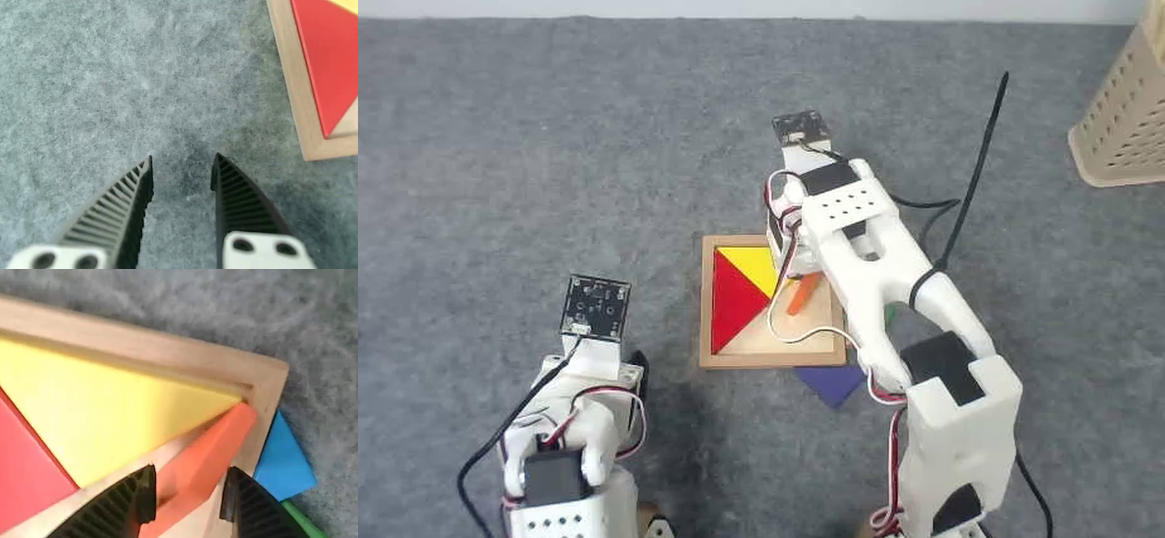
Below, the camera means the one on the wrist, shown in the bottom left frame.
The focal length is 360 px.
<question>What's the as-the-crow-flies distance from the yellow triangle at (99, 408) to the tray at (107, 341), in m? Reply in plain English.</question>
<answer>In the real scene, the yellow triangle at (99, 408) and the tray at (107, 341) are separated by 0.024 m, point to point.</answer>
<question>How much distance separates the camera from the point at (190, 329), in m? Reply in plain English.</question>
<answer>The estimated depth of the point at (190, 329) from the camera is 0.130 m.</answer>
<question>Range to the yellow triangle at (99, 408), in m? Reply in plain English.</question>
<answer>The distance from the camera to the yellow triangle at (99, 408) comes out to 0.129 m.</answer>
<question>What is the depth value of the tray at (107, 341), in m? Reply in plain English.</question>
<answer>Measured from the camera, the tray at (107, 341) is 0.123 m away.</answer>
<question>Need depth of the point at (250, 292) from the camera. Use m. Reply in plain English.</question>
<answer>Seen from the camera, the point at (250, 292) lies at a depth of 0.124 m.</answer>
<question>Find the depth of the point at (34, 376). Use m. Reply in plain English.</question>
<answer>In this image, the depth of the point at (34, 376) is roughly 0.126 m.</answer>
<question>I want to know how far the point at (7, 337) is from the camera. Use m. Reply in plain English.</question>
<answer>Seen from the camera, the point at (7, 337) lies at a depth of 0.124 m.</answer>
